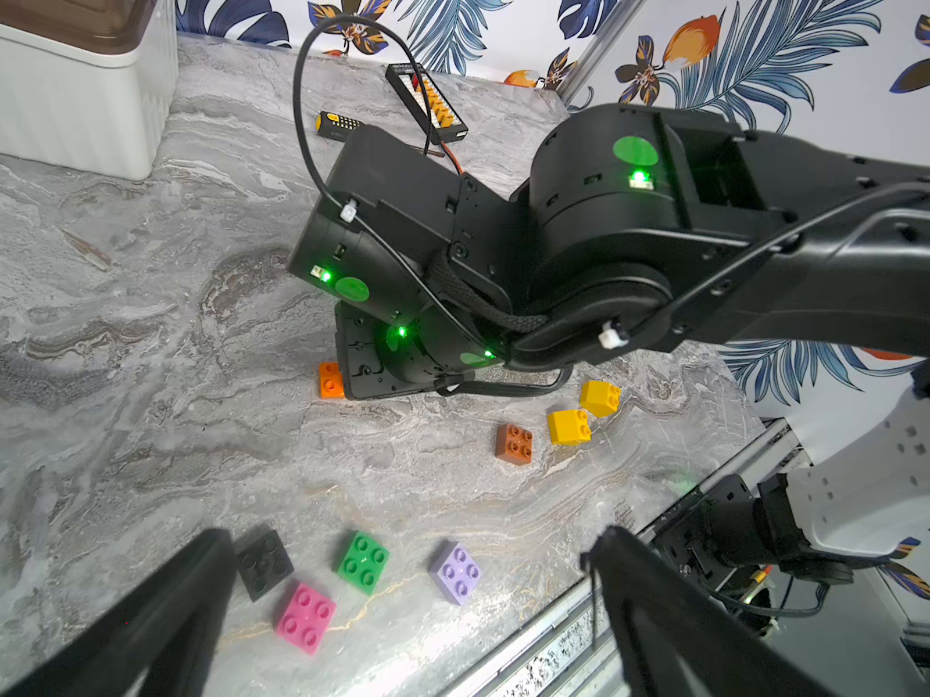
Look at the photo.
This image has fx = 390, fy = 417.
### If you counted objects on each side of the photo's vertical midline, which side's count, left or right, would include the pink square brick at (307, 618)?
Left

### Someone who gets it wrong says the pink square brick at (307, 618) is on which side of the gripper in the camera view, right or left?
Right

